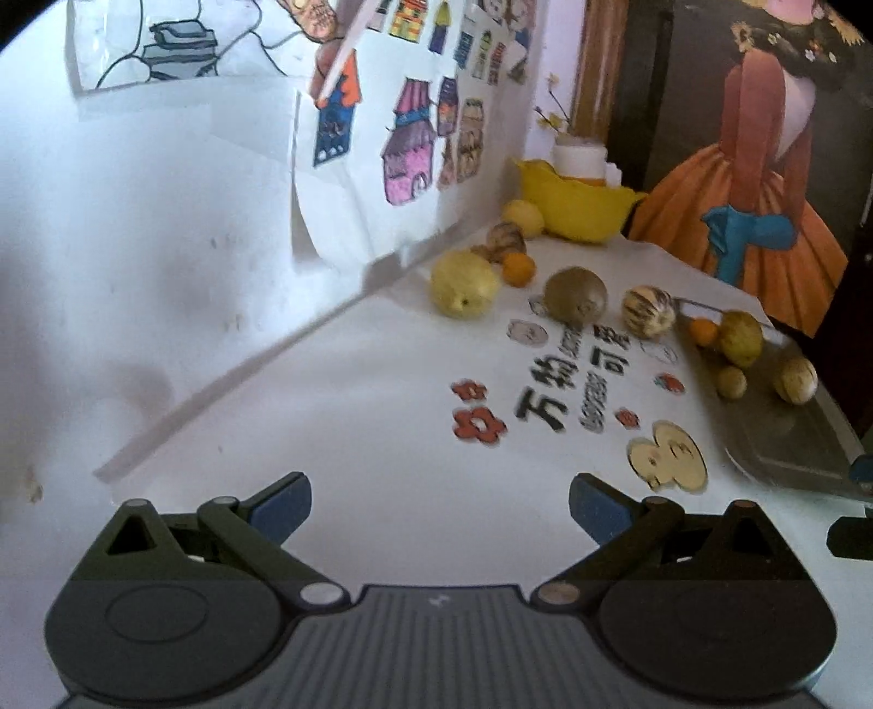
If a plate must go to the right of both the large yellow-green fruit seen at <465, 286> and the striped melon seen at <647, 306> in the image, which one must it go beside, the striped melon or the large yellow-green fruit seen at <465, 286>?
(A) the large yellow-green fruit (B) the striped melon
(B)
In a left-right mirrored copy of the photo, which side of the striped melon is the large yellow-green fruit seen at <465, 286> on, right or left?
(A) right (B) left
(A)
